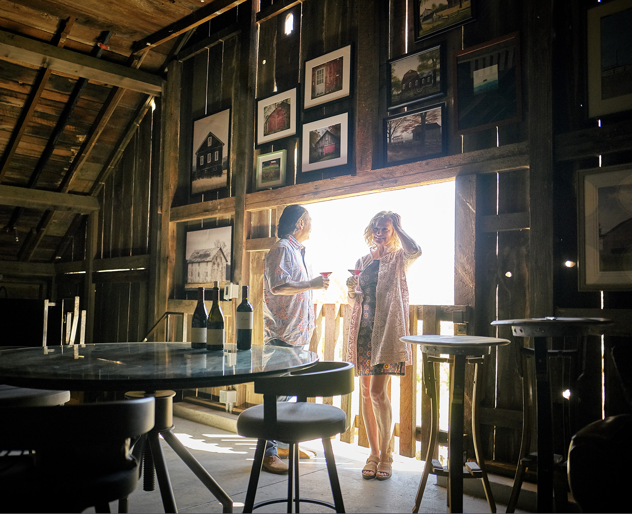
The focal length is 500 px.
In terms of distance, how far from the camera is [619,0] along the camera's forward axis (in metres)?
2.77

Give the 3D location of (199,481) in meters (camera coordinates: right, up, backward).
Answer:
(-0.74, -1.42, -3.16)

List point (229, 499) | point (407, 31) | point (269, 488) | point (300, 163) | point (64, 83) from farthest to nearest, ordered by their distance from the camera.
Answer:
1. point (64, 83)
2. point (300, 163)
3. point (407, 31)
4. point (269, 488)
5. point (229, 499)

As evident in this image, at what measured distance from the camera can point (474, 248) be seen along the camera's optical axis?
3.26 meters

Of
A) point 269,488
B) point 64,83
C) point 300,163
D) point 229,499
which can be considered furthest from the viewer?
point 64,83

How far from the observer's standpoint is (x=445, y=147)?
3510mm

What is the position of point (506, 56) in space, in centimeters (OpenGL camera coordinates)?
(122, 128, -321)

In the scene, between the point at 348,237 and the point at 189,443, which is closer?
the point at 189,443

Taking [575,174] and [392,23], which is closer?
[575,174]

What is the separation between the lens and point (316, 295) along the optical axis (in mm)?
4969

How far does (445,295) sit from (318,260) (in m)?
1.37

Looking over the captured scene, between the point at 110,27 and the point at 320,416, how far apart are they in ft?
15.2

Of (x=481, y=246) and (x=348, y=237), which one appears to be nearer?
(x=481, y=246)

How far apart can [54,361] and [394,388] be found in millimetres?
3386

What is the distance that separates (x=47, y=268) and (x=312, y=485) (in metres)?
7.02

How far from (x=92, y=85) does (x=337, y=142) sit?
12.0ft

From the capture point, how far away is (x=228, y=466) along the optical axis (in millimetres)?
3461

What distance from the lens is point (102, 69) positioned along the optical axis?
5660 millimetres

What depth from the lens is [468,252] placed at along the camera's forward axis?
3285 mm

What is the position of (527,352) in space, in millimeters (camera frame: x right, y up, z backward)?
(1034, -468, -2447)

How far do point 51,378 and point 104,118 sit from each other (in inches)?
223

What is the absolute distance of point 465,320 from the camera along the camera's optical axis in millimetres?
3248

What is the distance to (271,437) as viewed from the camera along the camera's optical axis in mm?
2004
